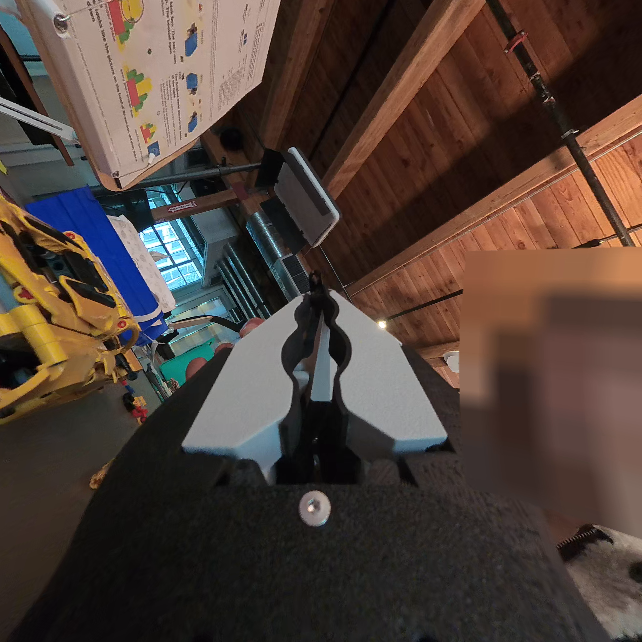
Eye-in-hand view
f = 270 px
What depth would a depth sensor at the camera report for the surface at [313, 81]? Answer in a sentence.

Looking through the camera, the surface at [313, 81] is about 3.18 m away.

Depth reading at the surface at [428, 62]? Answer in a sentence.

In camera coordinates, the surface at [428, 62] has a depth of 2.08 m.

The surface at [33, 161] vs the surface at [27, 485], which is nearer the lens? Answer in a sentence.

Between the surface at [33, 161] and the surface at [27, 485], the lens is nearest to the surface at [27, 485].

